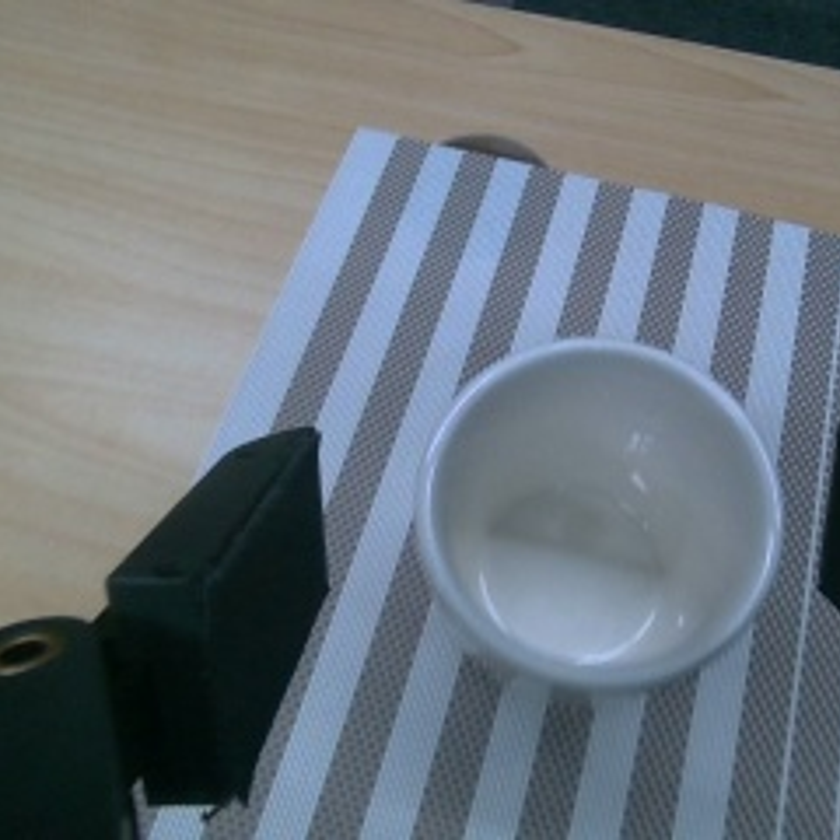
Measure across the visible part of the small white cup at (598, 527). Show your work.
Real size ≈ 6.2 cm
Endpoints: (598, 341), (598, 687)
Apparent size = 687 - 341 = 346 px
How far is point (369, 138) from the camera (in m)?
0.252
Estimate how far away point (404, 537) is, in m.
0.199
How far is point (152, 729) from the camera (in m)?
0.068
